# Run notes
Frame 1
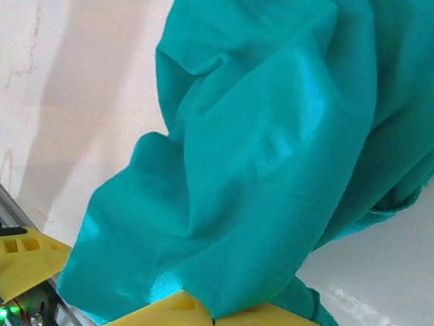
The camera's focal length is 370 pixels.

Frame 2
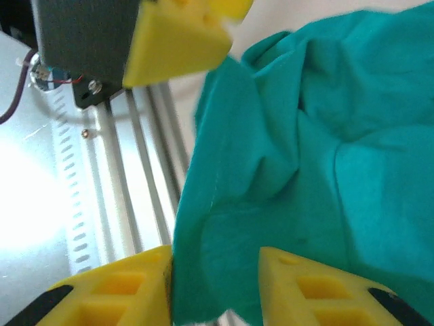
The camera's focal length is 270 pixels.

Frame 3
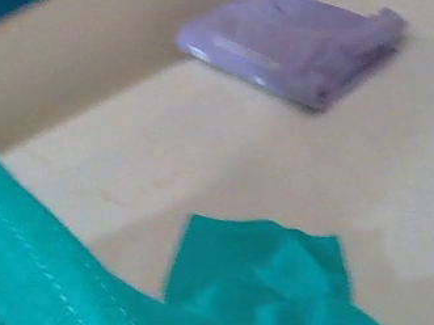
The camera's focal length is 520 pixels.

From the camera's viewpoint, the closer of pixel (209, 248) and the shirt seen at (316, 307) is the shirt seen at (316, 307).
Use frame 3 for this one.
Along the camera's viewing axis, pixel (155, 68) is 783mm out.
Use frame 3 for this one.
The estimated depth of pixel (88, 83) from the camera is 736mm.
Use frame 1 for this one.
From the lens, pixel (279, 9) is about 159mm away.
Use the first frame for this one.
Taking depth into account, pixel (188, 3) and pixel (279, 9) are 58mm apart.
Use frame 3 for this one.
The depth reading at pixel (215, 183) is 520mm.
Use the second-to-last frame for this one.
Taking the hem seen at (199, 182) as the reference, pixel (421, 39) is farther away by 50mm.
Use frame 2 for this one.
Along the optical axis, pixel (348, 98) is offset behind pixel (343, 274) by 74mm.
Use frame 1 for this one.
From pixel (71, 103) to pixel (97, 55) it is 56mm.
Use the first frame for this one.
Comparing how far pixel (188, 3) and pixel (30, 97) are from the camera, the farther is pixel (30, 97).
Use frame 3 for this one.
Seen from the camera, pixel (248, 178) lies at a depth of 515mm.
